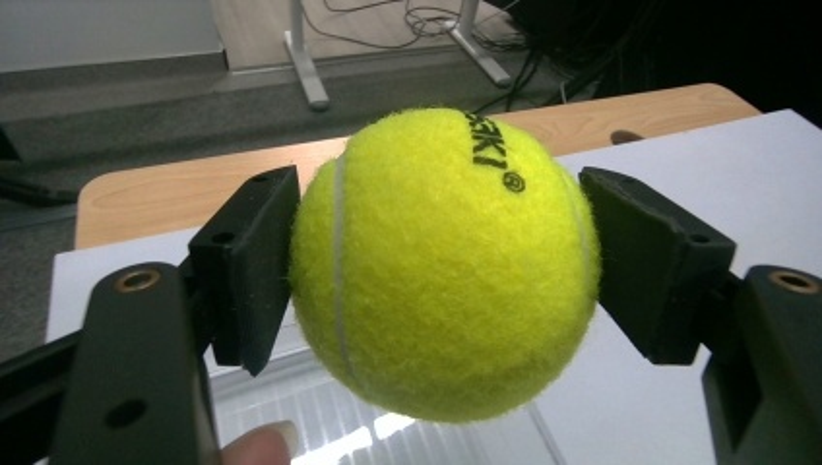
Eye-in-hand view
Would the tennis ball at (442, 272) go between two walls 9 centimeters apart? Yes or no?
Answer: Yes.
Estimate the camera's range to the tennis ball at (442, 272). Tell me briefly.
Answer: The tennis ball at (442, 272) lies at roughly 7.5 centimeters from the camera.
